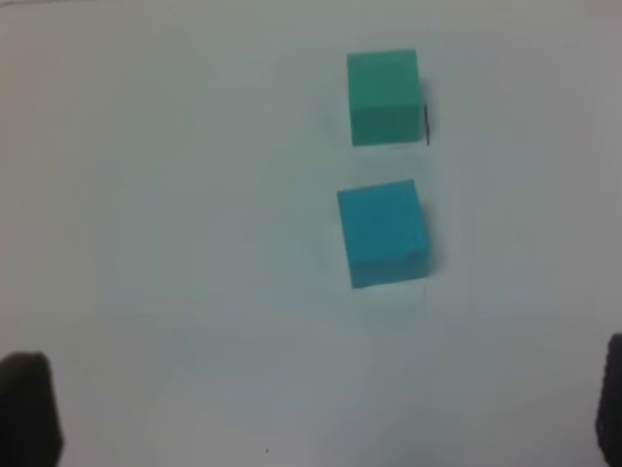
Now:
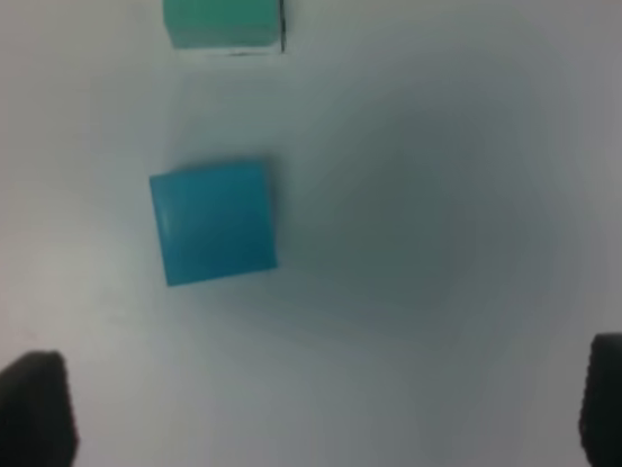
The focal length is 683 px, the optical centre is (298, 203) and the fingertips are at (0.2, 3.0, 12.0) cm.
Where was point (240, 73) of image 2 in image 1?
[397, 158]
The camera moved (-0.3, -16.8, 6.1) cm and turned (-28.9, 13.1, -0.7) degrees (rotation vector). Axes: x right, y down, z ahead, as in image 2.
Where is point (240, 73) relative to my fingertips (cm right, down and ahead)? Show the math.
Match in image 1: (397, 158)
Lens distortion: small
Corrected for the turn = (397, 158) rotated by (28.9, -13.1, 0.7) degrees = (243, -234)
Parallax in y = -234 - 73 = -307 px
Pixels from centre = -234 - 203 = -437 px
Depth = (focal length * move down - pixels from centre * move ahead) / parallax = (683 * (-16.8) - (-437) * 6.1) / (-307) = (-11474.4 - (-2665.7)) / (-307) = -8808.7 / (-307) = 28.7 cm
Right of the camera = (x - centre x) * depth / focal length = (240 - 298) * 28.7 / 683 = -2.4 cm
Down from the camera = (y - centre y) * depth / focal length = (73 - 203) * 28.7 / 683 = -5.5 cm
From the fingertips = (right, down, depth) - fingertips = (-2.4, -5.5, 28.7) - (0.2, 3.0, 12.0) = (-2.6, -8.5, 16.7) cm
Is that point where the fingertips would close? no
